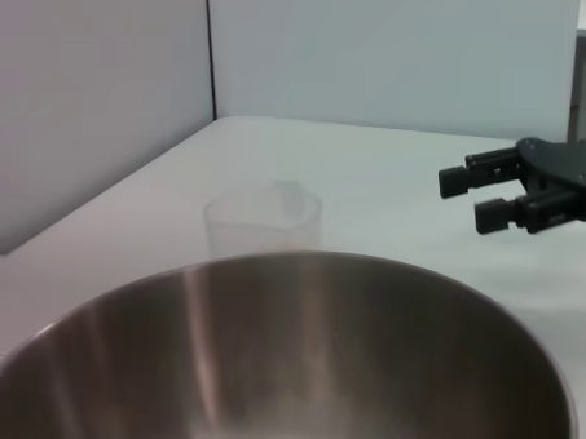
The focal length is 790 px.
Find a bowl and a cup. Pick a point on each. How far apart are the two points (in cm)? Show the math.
Bowl: at (286, 349), depth ≈ 39.0 cm
Cup: at (265, 218), depth ≈ 49.6 cm
Difference in the image plane ≈ 6.0 cm
Depth difference = 49.6 - 39.0 = 10.6 cm
Distance = √(difference in the image plane² + depth difference²) = √(6.0² + 10.6²) = 12.2 cm
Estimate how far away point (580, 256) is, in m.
0.592
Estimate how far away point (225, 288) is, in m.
0.384
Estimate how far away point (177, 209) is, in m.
0.658
